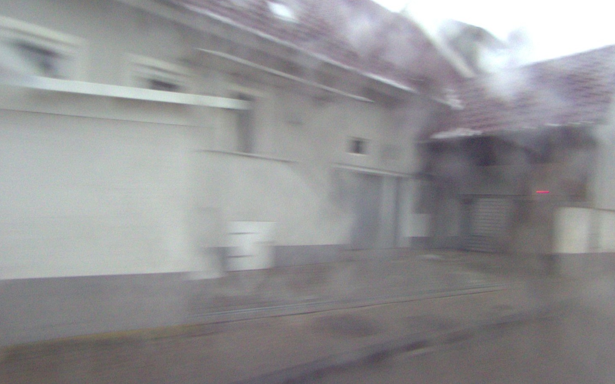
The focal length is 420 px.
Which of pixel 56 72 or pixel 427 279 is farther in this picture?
pixel 427 279

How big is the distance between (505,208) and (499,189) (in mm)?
1849

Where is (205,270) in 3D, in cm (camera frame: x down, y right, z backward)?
(127, -172, -685)

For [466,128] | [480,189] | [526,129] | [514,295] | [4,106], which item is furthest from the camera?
[480,189]

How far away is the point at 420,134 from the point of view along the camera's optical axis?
44.0 feet

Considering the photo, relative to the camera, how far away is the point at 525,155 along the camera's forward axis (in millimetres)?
13536

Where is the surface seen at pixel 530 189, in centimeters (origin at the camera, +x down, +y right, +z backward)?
(-5, 690, -1342)

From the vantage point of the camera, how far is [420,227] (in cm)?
1424

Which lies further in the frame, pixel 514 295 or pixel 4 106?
pixel 514 295

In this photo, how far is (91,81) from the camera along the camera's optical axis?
3.86m

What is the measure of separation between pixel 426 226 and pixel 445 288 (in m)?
7.45

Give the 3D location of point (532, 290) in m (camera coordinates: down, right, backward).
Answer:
(1.72, 4.06, -7.75)

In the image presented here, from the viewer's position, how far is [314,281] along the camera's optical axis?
6.87 meters

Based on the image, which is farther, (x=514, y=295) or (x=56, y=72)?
(x=514, y=295)

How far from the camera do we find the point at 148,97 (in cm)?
428

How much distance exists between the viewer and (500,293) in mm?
7339

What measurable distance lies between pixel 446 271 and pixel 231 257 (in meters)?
4.51

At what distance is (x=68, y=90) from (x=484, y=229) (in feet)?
44.1

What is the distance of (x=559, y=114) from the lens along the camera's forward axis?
35.1 ft

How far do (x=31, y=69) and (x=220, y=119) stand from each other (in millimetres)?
5208

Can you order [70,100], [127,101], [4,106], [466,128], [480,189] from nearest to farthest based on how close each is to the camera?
[4,106] → [70,100] → [127,101] → [466,128] → [480,189]

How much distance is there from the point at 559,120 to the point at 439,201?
5173 millimetres

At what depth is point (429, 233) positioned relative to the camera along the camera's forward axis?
1463 centimetres
